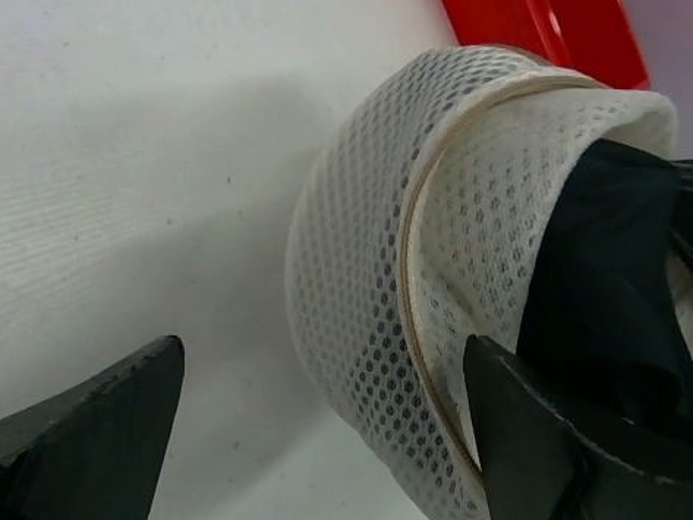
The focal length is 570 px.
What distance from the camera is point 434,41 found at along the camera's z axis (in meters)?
0.484

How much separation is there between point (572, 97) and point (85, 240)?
20.0 cm

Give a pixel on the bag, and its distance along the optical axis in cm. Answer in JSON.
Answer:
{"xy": [361, 287], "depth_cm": 16.7}

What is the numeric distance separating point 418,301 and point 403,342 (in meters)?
0.012

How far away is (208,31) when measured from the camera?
0.316 metres

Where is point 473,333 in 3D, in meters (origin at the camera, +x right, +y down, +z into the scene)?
(0.034, 0.019, 0.152)

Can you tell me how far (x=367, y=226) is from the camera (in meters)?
0.166

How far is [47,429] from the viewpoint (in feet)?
0.283

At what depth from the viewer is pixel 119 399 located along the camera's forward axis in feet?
0.348

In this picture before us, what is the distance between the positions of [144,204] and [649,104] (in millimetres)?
212

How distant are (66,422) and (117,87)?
220 millimetres

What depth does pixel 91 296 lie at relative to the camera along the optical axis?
0.243 meters

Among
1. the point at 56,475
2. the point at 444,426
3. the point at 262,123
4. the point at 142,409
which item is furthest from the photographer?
the point at 262,123

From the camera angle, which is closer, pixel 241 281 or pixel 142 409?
pixel 142 409

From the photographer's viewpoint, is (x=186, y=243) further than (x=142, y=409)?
Yes

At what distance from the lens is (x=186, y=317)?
271mm

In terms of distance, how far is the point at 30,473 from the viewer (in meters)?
0.077

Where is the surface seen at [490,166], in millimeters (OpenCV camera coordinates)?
(37, -24, 146)
